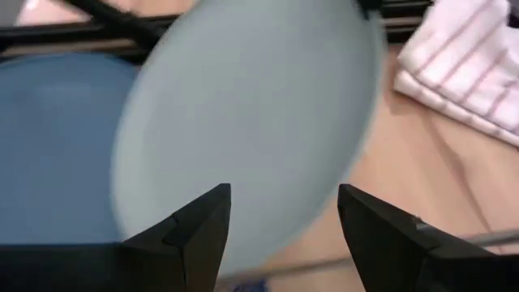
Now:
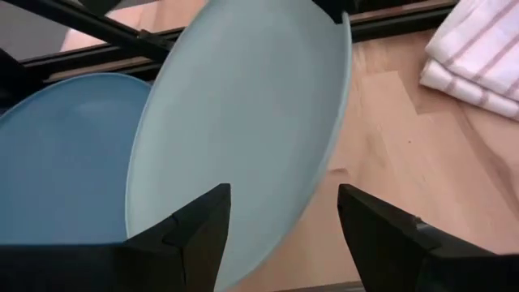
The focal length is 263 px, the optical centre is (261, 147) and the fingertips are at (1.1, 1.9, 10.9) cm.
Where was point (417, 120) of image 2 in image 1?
[391, 120]
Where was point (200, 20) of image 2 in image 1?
[199, 9]
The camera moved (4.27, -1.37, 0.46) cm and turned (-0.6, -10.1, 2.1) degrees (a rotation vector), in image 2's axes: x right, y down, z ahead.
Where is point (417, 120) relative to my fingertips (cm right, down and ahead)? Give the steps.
In image 1: (391, 120)
Lens distortion: small
Corrected for the turn = (391, 120) rotated by (0.6, 10.1, -2.1) degrees = (454, 108)
Parallax in x = 454 - 417 = 37 px
Pixels from centre = 454 - 261 = 193 px
Depth = (focal length * move right - pixels from centre * move ahead) / parallax = (263 * 4.27 - 193 * 0.46) / 37 = (1123.01 - 88.78) / 37 = 1034.23 / 37 = 28.0 cm
Right of the camera ~ 16.8 cm
Down from the camera ~ -2.9 cm
From the fingertips = (right, down, depth) - fingertips = (16.8, -2.9, 28.0) - (1.1, 1.9, 10.9) = (15.7, -4.8, 17.1) cm
Would closing now pinch that exact spot? no
